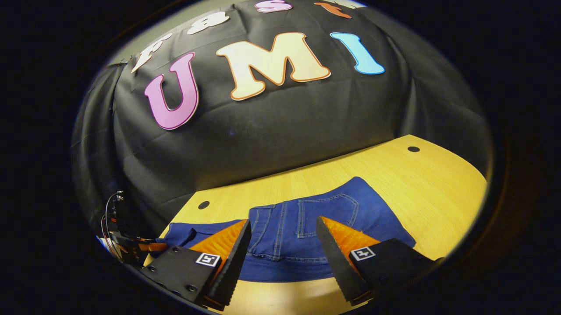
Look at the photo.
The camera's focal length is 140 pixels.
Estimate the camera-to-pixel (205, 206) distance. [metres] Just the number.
0.496

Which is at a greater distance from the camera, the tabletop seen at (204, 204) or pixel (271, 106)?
tabletop seen at (204, 204)

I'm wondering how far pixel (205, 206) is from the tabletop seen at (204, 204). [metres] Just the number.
0.023

